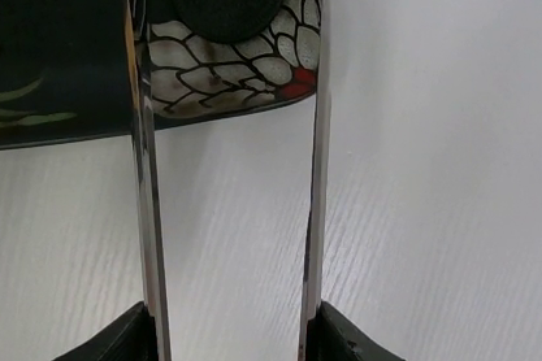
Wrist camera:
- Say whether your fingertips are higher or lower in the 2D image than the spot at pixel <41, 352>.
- higher
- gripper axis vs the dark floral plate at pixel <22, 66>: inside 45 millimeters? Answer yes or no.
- no
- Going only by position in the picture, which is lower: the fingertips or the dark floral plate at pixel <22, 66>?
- the fingertips
